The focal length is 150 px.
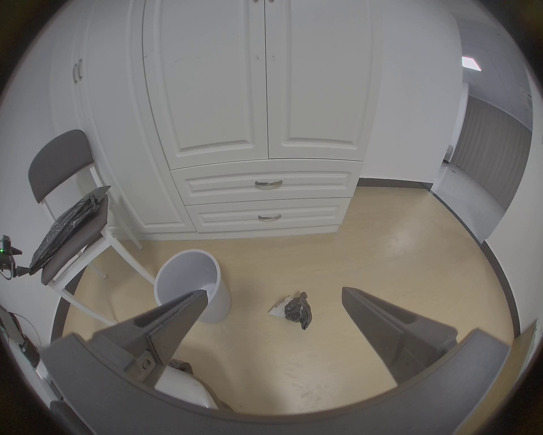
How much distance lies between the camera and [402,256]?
683 mm

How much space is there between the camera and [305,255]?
730mm

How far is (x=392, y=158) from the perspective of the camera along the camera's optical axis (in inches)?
41.74

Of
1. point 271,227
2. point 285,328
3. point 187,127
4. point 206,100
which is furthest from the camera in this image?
point 271,227

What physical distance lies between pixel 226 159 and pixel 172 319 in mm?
540

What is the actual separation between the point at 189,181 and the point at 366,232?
3.343 feet

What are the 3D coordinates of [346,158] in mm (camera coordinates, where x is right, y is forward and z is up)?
(299, 525, 238)

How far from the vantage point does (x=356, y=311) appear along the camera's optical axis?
71 millimetres

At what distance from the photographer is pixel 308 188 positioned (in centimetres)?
61.1

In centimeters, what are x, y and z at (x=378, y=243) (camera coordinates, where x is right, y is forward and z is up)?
(65.3, 76.6, -15.4)

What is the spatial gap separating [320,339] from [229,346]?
0.34 meters

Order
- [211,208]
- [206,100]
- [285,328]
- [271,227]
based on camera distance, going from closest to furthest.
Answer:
[206,100] → [285,328] → [211,208] → [271,227]

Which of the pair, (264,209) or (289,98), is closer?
(289,98)

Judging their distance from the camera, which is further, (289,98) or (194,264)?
(194,264)

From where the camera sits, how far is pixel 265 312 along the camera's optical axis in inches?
20.84

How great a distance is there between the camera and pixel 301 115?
42.0 cm

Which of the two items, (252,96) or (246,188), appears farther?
(246,188)

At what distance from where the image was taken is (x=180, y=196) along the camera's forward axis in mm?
592

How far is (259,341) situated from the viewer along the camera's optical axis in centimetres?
44.3

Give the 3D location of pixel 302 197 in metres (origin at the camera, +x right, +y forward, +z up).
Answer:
(0.138, 0.641, 0.092)

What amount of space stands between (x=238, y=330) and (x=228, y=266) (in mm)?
300

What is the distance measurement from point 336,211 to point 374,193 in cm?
79.8

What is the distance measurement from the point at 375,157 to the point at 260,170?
113.5cm
